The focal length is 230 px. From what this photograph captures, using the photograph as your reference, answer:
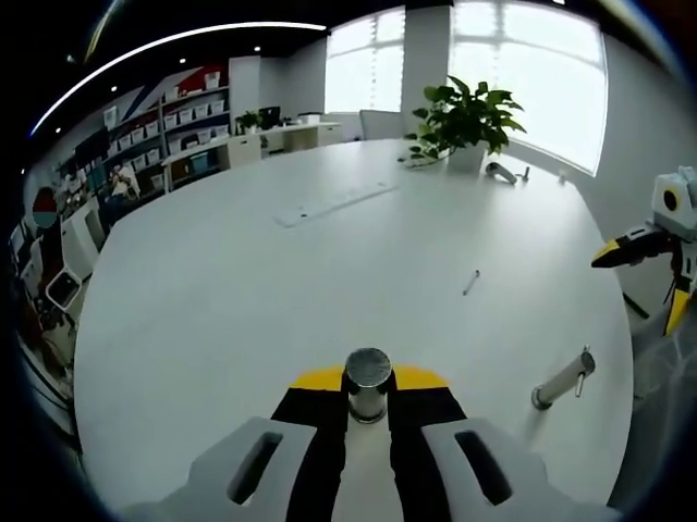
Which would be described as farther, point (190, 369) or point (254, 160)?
point (254, 160)

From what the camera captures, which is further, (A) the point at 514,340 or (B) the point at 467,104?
(B) the point at 467,104

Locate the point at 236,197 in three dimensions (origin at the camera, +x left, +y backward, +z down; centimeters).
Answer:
(29.6, -46.1, -16.0)

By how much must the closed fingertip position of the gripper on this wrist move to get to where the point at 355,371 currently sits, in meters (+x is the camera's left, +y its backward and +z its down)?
(0.007, 0.024, -0.014)

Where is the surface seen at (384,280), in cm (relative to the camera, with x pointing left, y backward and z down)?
(-2.3, -26.0, 1.5)

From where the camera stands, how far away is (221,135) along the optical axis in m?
3.348

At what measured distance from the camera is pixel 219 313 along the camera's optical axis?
207 mm

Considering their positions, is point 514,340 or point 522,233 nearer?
point 514,340

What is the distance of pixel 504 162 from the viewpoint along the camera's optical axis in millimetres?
1074

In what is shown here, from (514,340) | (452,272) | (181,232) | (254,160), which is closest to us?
(514,340)

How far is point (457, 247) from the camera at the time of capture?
1.048 ft

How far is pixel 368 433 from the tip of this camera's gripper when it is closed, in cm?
6.1

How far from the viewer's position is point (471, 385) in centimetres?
15.9

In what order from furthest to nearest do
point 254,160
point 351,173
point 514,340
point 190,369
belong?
1. point 254,160
2. point 351,173
3. point 514,340
4. point 190,369

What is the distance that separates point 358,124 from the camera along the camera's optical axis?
3104 mm

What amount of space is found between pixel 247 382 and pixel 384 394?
0.125m

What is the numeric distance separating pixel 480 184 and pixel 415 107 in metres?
2.337

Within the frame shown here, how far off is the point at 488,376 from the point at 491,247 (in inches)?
8.86

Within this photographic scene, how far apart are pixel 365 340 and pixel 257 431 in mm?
150

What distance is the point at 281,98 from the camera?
3909mm

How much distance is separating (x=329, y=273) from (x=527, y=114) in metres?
2.512

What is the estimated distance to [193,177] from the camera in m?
3.309

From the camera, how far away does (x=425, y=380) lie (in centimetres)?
8.9

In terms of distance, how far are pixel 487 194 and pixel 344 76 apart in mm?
3700

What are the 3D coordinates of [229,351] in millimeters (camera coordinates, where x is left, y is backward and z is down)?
(123, -174, 78)

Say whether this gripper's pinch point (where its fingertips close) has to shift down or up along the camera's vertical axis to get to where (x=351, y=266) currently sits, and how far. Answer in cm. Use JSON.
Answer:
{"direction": "up", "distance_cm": 5.8}

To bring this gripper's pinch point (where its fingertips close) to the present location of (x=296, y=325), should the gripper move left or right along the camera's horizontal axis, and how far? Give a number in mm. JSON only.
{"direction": "left", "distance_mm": 67}
